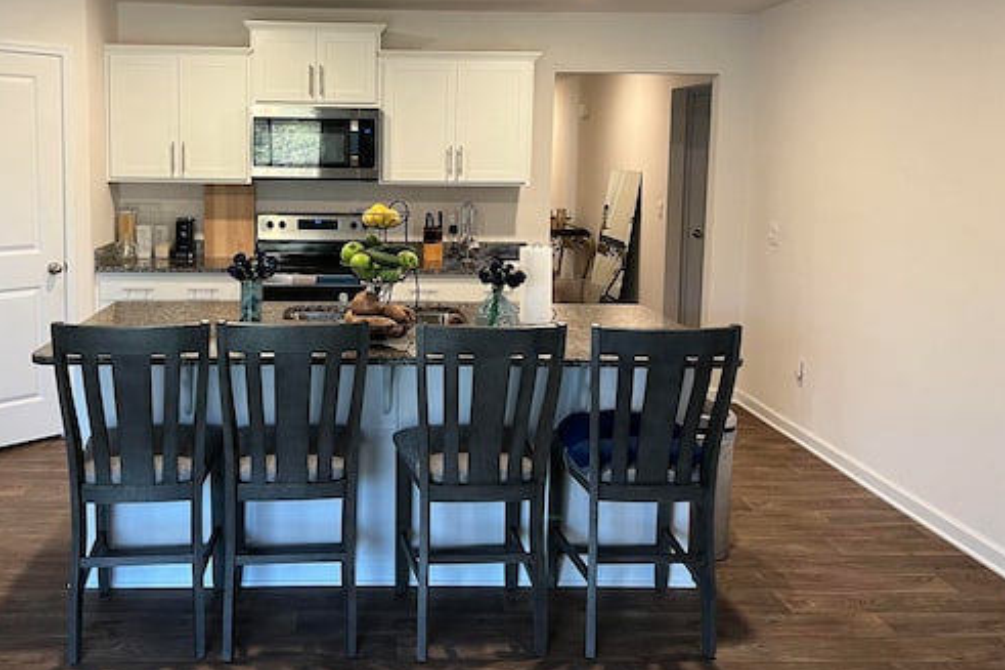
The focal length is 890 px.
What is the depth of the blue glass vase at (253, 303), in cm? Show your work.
Edge pixels: (252, 279), (251, 322)
Actual size ~ 15.1 cm
Size in the image = sqrt((252 - 251)**2 + (322 - 279)**2) = 43 px
Depth = focal length * actual size / size in the image = 890 * 15.1 / 43 = 312.5 cm
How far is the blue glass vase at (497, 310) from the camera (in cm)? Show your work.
Edge pixels: (476, 311), (518, 311)
Actual size ~ 14.4 cm
Size in the image = 518 - 476 = 42 px
Depth = focal length * actual size / size in the image = 890 * 14.4 / 42 = 305.1 cm
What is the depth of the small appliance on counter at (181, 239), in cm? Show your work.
Edge pixels: (182, 216), (182, 268)
Actual size ~ 29.7 cm
Size in the image = 268 - 216 = 52 px
Depth = focal length * actual size / size in the image = 890 * 29.7 / 52 = 508.3 cm
